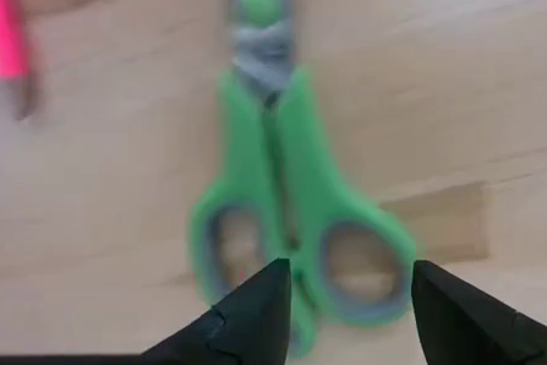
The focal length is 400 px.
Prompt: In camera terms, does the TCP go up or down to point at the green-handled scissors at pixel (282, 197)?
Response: Up.

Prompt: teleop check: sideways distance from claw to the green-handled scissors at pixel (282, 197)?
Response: Left by 23 mm.

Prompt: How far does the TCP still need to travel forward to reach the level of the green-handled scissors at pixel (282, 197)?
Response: 25 mm.

